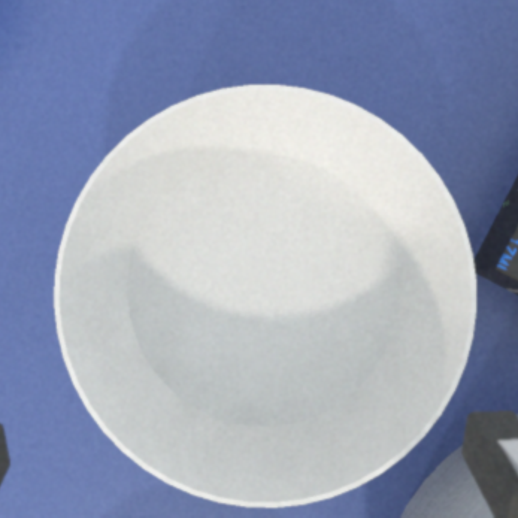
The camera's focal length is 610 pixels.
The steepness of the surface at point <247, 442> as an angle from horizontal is 68°.
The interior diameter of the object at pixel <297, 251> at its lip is 14.0 cm.
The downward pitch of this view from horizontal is 89°.
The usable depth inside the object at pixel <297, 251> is 5.5 cm.
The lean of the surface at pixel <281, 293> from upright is 90°.
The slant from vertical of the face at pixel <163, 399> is 24°.
